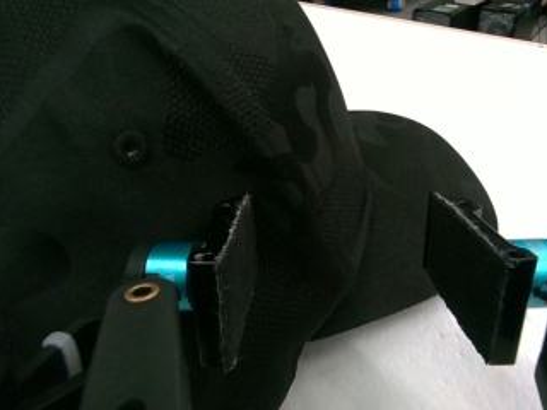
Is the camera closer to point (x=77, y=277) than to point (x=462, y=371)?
yes
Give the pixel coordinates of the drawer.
I can't spot any drawer.
